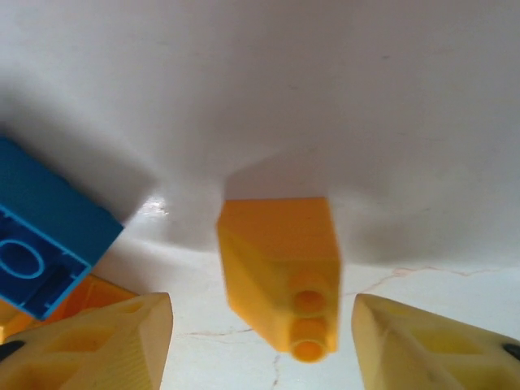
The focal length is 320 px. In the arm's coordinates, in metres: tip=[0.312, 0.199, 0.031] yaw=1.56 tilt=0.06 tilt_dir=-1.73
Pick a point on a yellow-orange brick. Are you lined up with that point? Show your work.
Yellow-orange brick: pixel (280, 260)
Spot straight below the gripper: (265, 272)
Offset right in the image ≈ 0.005 m
Offset up in the image ≈ 0.026 m
Image right, in the arm's axes = (cos(yaw), sin(yaw)) = (cos(1.56), sin(1.56)) = (0.011, 1.000)
Image up, in the arm's axes = (-sin(yaw), cos(yaw)) = (-1.000, 0.011)
Move = offset right × image right + offset up × image up = 0.005 × (0.011, 1.000) + 0.026 × (-1.000, 0.011) = (-0.026, 0.005) m
New position = tip + move = (0.312, 0.199) + (-0.026, 0.005) = (0.286, 0.204) m
Distance to move = √((-0.026)² + 0.005²) = 0.026 m
Lined up (within 0.02 m)? 0.026 ≥ 0.02, so no
